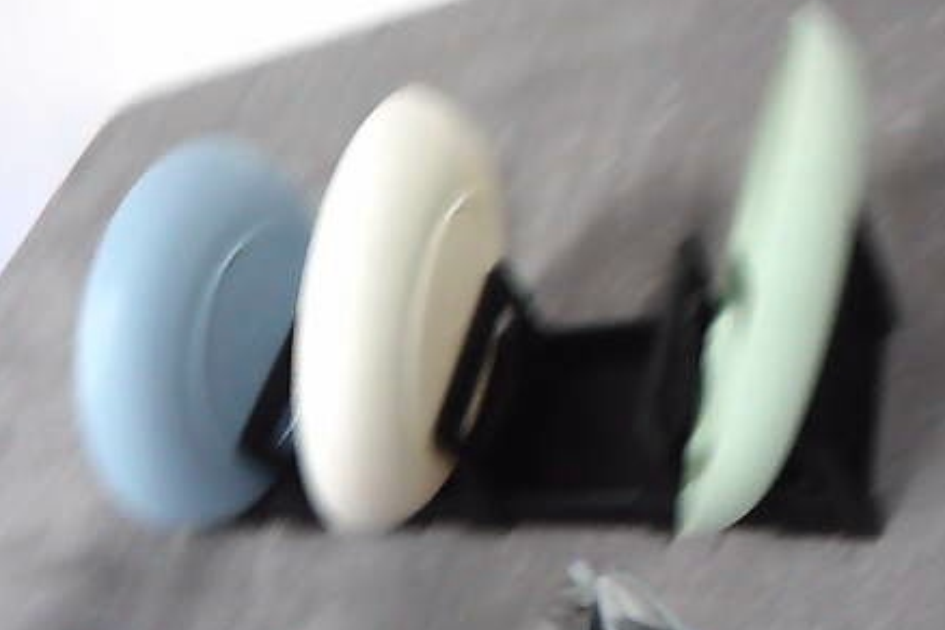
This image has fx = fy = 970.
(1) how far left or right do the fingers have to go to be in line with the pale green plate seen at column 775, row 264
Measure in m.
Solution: The off-center distance of the pale green plate seen at column 775, row 264 from the gripper centerline is 0.050 metres to the right.
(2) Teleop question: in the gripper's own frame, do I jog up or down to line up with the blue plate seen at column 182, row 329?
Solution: In the gripper's own frame, the vertical direction toward the blue plate seen at column 182, row 329 is down.
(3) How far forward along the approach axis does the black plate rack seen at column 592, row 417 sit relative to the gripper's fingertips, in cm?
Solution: To be level with the black plate rack seen at column 592, row 417, the gripper must still advance 34.0 centimetres.
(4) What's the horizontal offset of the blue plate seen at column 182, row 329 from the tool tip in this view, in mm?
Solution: Compared with the fingertips, the blue plate seen at column 182, row 329 sits off to the side by 185 millimetres to the left.
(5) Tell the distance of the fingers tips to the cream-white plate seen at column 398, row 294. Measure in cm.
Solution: The gap between the jaw tips and the cream-white plate seen at column 398, row 294 is about 24.9 centimetres.
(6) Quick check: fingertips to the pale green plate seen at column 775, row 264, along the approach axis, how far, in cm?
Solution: To be level with the pale green plate seen at column 775, row 264, the gripper must still advance 15.0 centimetres.
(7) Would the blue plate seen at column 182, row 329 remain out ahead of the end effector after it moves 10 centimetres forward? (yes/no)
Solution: yes
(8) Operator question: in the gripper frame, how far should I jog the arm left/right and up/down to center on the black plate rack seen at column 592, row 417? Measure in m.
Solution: To center the black plate rack seen at column 592, row 417 on the tool axis, the gripper moves 0.002 metres to the left and 0.108 metres down.
